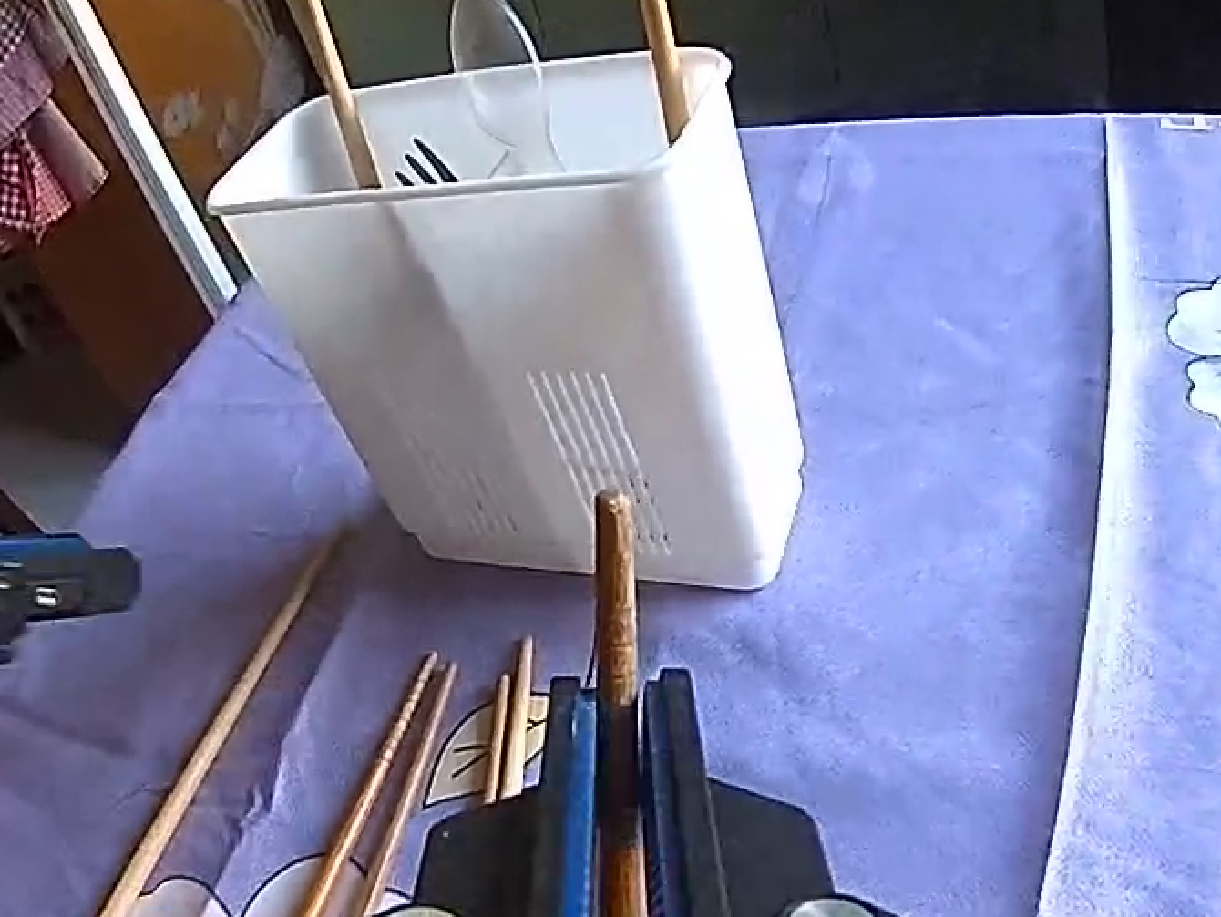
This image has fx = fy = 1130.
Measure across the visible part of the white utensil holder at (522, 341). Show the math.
Physical size ≈ 15.8 cm
Edge pixels: (457, 76), (553, 568)
Apparent size = √((553 - 457)² + (568 - 76)²) = 501 px
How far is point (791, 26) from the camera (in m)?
1.785
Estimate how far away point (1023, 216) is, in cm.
44.6
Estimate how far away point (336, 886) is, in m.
0.310
